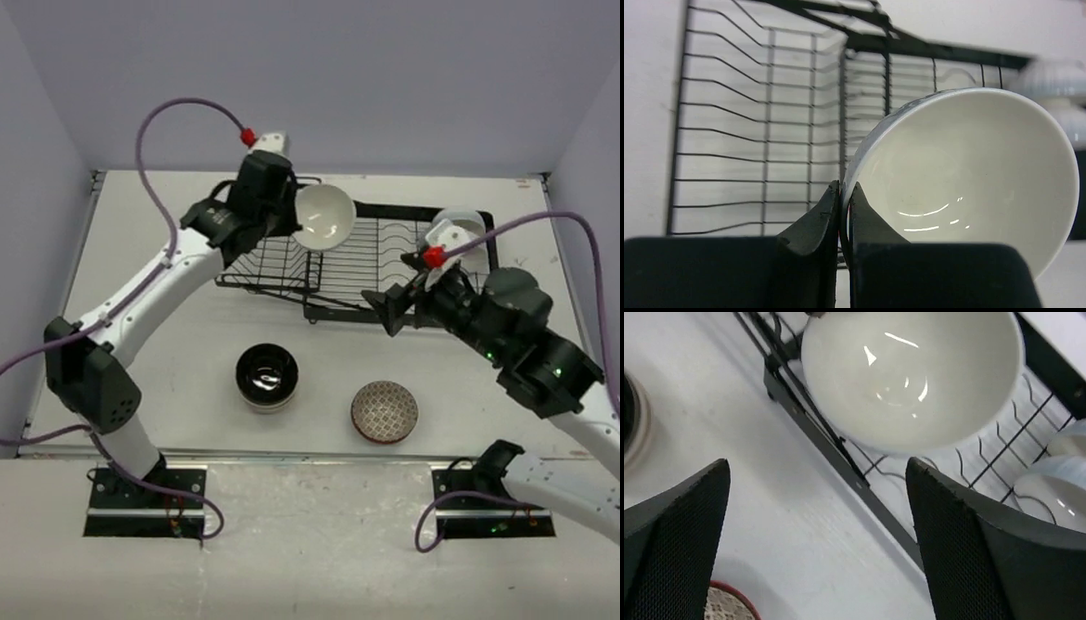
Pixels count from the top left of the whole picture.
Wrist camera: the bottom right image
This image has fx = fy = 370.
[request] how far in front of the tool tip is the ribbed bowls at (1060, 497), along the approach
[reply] 91 millimetres from the fingertips.
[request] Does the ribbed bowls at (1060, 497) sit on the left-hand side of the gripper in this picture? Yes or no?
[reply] no
